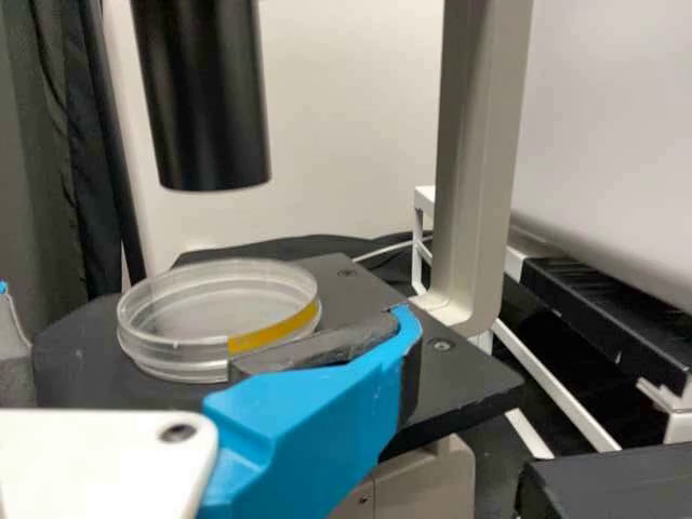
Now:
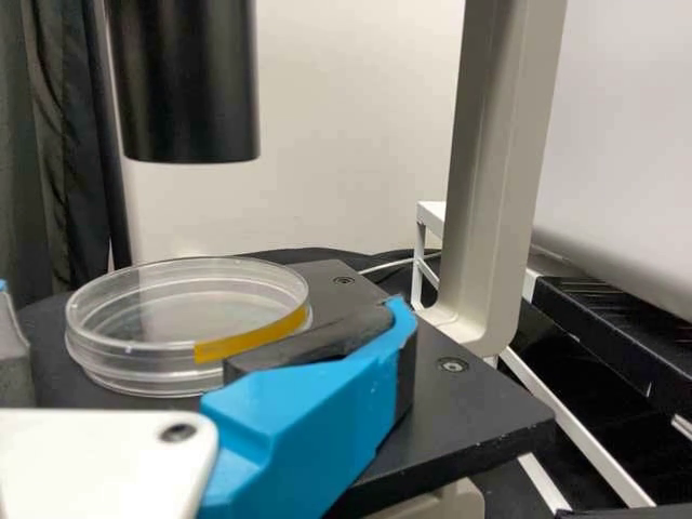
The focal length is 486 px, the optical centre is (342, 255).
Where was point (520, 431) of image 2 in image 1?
[494, 396]
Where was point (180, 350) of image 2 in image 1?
[216, 344]
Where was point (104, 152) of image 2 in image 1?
[110, 152]
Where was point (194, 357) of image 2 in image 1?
[228, 349]
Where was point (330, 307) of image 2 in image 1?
[335, 298]
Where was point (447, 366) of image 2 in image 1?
[437, 345]
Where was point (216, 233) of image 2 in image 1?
[222, 224]
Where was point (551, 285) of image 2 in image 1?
[537, 267]
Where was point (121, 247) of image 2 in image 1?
[132, 242]
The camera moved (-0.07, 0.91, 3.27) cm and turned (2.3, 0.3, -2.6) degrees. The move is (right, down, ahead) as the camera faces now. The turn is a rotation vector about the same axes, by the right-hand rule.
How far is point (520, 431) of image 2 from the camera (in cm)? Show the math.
Same point in image 1: (494, 396)
Lens distortion: small
Corrected for the turn = (494, 396) rotated by (-2.3, -0.3, 2.6) degrees = (486, 424)
Disparity in x = 486 − 520 = -34 px
Pixels from centre = 486 − 342 = 144 px
Depth = (focal length × move right − pixels from centre × move ahead) ÷ disparity = (486 × (-0.07) − 144 × 3.27) ÷ (-34) = (-34.02 − 470.88) ÷ (-34) = -504.9 ÷ (-34) = 14.8 cm
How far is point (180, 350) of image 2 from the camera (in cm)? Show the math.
Same point in image 1: (216, 344)
Lens distortion: small
Corrected for the turn = (216, 344) rotated by (-2.3, -0.3, 2.6) degrees = (208, 359)
Disparity in x = 208 − 180 = 28 px
Pixels from centre = 208 − 342 = -134 px
Depth = (focal length × move right − pixels from centre × move ahead) ÷ disparity = (486 × (-0.07) − (-134) × 3.27) ÷ 28 = (-34.02 − (-438.18)) ÷ 28 = 404.16 ÷ 28 = 14.4 cm
